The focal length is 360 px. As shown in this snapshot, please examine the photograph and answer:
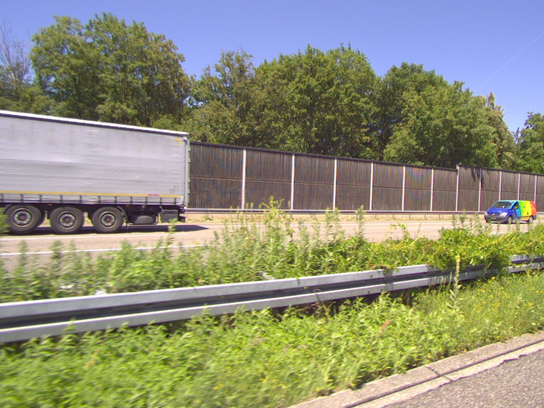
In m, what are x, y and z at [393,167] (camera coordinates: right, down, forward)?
(11.13, -3.23, 32.51)

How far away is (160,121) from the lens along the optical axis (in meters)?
41.4

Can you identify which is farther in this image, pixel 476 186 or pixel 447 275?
pixel 476 186

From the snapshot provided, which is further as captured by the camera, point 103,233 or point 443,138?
point 443,138

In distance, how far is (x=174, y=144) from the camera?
15117 mm

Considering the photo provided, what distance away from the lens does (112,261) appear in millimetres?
3519

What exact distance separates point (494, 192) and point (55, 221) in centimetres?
4289

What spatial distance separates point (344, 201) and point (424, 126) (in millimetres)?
13396

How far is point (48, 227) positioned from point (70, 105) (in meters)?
29.4

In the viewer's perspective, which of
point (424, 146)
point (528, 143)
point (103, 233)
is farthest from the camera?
point (528, 143)

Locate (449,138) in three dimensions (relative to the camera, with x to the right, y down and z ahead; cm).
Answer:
(1948, -692, 3858)

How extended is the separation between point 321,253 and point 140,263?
2.15 m

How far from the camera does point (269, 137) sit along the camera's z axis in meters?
28.5

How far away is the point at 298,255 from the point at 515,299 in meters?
2.85

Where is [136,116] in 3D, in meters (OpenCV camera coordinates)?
(-17.14, -10.77, 47.49)

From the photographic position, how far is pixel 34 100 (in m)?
39.5

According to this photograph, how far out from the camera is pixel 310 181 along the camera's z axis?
2840 centimetres

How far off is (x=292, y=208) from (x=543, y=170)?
4029cm

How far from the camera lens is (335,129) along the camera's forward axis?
30.9m

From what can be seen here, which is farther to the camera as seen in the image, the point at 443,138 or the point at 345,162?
the point at 443,138

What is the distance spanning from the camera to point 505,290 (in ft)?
16.7

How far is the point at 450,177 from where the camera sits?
119 feet

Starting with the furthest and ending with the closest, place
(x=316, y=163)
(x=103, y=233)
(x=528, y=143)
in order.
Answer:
1. (x=528, y=143)
2. (x=316, y=163)
3. (x=103, y=233)
